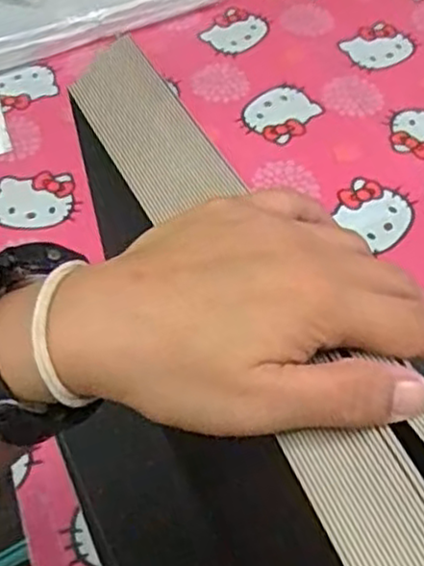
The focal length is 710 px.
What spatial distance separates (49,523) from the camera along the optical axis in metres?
0.49

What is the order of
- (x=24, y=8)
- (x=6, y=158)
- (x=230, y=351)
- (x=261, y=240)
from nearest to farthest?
1. (x=230, y=351)
2. (x=261, y=240)
3. (x=6, y=158)
4. (x=24, y=8)

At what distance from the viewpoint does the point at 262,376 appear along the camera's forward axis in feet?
0.68

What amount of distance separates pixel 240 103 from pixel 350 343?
55.8cm

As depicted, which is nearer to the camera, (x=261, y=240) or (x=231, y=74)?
(x=261, y=240)

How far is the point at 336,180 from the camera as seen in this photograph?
2.177ft

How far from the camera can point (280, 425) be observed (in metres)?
0.21

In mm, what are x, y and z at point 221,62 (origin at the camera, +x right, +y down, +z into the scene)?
(11, -249, 783)

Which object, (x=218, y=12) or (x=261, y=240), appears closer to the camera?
(x=261, y=240)

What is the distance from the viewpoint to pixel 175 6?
83.0 centimetres

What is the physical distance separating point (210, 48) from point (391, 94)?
0.21 meters

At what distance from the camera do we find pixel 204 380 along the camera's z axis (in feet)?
0.68

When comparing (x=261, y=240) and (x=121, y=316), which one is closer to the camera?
(x=121, y=316)

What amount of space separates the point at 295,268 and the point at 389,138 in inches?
20.43

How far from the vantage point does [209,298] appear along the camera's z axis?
21.8cm

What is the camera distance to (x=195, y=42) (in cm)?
81.2

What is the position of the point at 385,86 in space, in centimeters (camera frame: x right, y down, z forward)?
(18.7, -21.2, 75.4)

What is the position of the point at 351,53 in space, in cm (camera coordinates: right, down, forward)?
(15.8, -25.9, 78.5)

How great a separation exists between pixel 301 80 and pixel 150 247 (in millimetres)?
572

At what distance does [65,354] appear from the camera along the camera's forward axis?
0.21 m

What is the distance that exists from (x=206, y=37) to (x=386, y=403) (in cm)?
68.1

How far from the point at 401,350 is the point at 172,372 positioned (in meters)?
0.08

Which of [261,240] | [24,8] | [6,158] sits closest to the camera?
[261,240]
